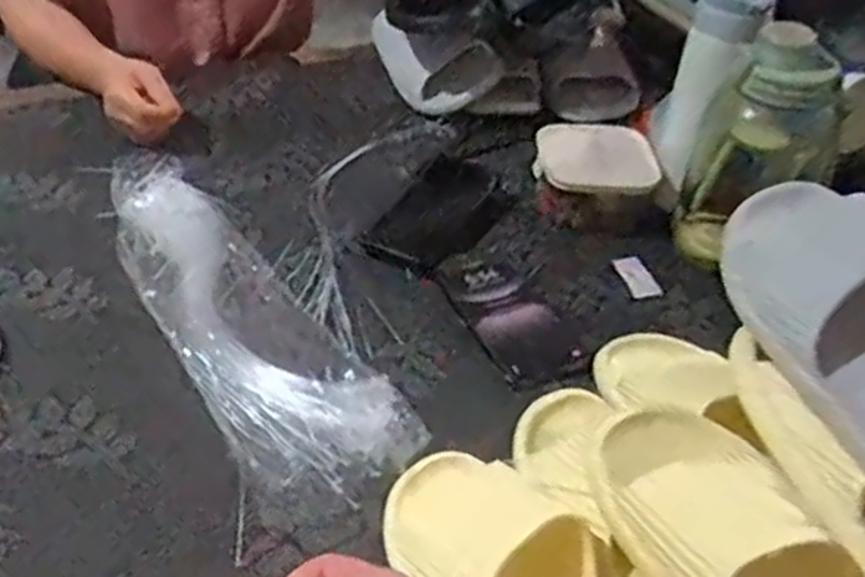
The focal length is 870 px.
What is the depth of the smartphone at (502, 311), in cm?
74.8
